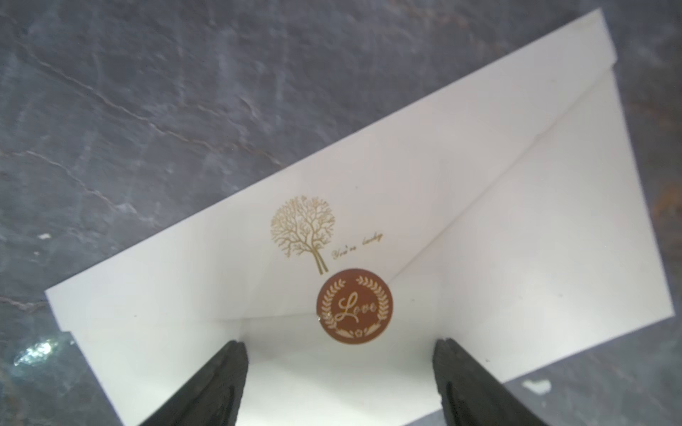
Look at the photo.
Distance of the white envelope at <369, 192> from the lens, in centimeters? 8.7 centimeters
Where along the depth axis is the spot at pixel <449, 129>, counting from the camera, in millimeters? 84 millimeters
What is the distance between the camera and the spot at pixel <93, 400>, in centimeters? 9.9 centimeters
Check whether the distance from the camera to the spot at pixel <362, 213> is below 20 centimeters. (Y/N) Y
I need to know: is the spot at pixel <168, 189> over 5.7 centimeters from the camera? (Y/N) Y
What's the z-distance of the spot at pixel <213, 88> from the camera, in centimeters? 8.3 centimeters
